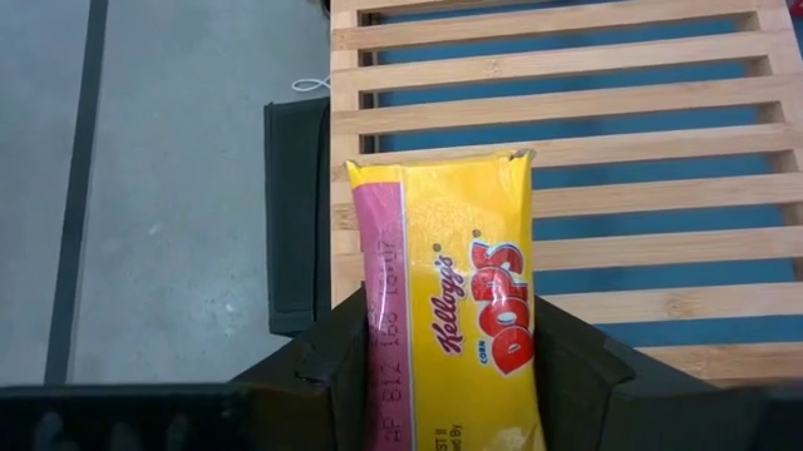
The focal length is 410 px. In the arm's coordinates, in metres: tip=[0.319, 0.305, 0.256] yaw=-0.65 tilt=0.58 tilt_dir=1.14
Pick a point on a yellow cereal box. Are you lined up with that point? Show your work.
Yellow cereal box: at (442, 208)
Where the gripper would land: (442, 300)
Error right in the image ~ 0.002 m
Error up in the image ~ 0.017 m
Image right, in the arm's axes = (cos(yaw), sin(yaw)) = (cos(-0.65), sin(-0.65)) = (0.796, -0.605)
Image up, in the arm's axes = (-sin(yaw), cos(yaw)) = (0.605, 0.796)
Move = error right * image right + error up * image up = 0.002 * (0.796, -0.605) + 0.017 * (0.605, 0.796) = (0.012, 0.012) m
New position = tip + move = (0.319, 0.305) + (0.012, 0.012) = (0.331, 0.317) m
Length of the move = sqrt(0.012**2 + 0.012**2) = 0.017 m
Lined up (within 0.02 m)? 0.017 < 0.02, so yes
